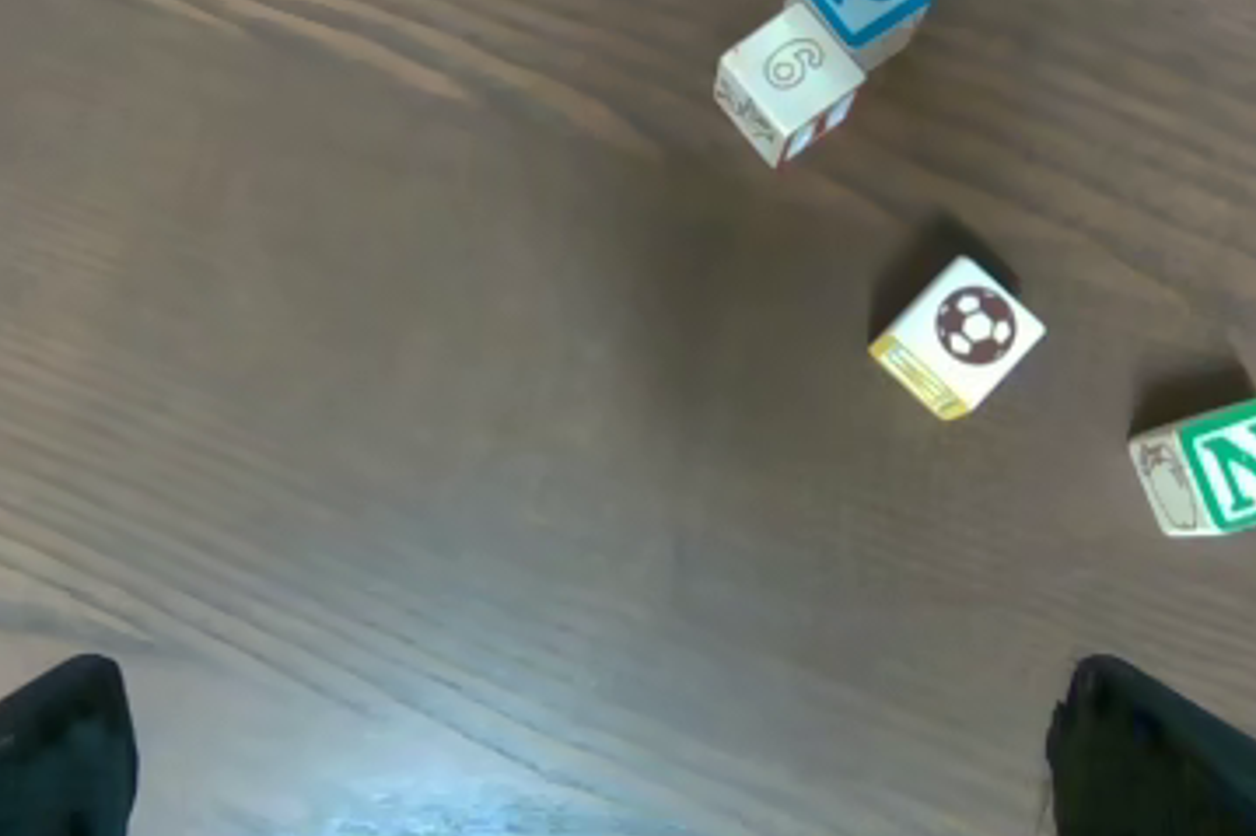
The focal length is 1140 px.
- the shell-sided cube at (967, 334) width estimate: 3.8 centimetres.
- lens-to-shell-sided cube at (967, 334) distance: 30.3 centimetres.
